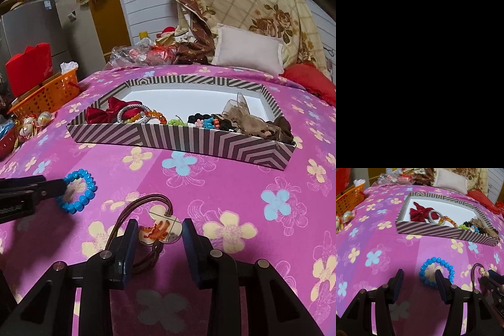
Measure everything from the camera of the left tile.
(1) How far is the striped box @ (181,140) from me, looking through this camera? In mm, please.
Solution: 177 mm.
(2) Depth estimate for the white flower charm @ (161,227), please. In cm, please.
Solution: 12.2 cm.
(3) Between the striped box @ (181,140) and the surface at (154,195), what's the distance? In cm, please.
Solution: 6.8 cm.
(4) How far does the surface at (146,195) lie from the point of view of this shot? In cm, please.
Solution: 15.1 cm.
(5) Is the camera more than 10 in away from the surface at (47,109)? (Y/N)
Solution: Y.
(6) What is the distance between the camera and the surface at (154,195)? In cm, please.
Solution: 15.1 cm.
